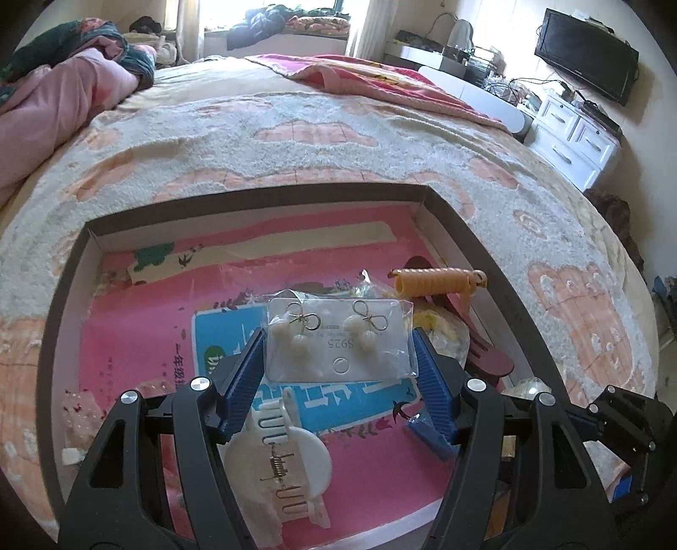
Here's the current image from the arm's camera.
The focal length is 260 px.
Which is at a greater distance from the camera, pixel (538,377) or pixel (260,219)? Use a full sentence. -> Seen from the camera, of pixel (538,377) and pixel (260,219) the further one is pixel (260,219).
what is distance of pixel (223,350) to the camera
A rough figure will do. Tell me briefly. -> Measured from the camera, pixel (223,350) is 13 cm away.
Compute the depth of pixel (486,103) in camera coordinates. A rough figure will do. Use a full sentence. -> From the viewpoint of this photo, pixel (486,103) is 131 cm away.
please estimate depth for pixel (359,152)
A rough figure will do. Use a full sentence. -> The distance from the camera to pixel (359,152) comes out to 32 cm.
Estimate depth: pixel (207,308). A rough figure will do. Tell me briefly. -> The scene depth at pixel (207,308) is 15 cm.
